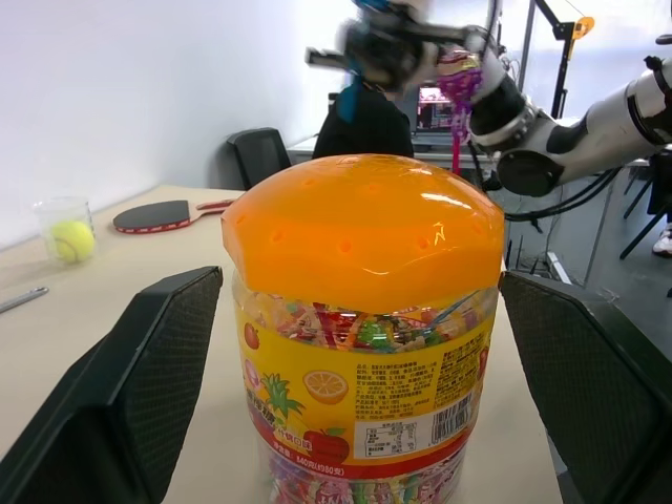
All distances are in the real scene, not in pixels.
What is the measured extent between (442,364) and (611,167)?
13.70 inches

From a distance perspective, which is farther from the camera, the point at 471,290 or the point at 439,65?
the point at 439,65

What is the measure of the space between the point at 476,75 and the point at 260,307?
308mm

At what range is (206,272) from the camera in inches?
3.69

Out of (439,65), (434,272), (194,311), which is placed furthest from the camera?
(439,65)

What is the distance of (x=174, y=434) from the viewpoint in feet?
0.235

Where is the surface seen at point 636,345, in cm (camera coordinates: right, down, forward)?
(4.6, 1.4, 6.3)

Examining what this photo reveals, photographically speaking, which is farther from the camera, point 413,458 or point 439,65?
point 439,65

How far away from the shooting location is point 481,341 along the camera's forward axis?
0.543 feet

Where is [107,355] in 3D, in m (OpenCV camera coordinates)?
(-0.034, 0.016, 0.062)

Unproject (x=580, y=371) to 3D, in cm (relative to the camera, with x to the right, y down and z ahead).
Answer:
(4.2, 2.0, 7.0)

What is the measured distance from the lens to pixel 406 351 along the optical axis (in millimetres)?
147

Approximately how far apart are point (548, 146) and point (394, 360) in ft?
1.174

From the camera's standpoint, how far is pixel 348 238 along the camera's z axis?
0.139 metres

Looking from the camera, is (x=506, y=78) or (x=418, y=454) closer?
(x=418, y=454)

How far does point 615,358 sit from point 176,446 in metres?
0.074

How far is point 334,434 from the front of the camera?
16.6cm

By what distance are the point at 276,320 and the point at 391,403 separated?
0.178 feet

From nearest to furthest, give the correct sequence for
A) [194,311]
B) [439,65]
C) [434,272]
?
1. [194,311]
2. [434,272]
3. [439,65]

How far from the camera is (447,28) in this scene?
1.091ft

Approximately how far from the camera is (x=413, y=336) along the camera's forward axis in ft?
0.477

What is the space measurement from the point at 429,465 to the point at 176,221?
0.637 metres

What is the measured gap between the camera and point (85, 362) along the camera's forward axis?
0.061 metres
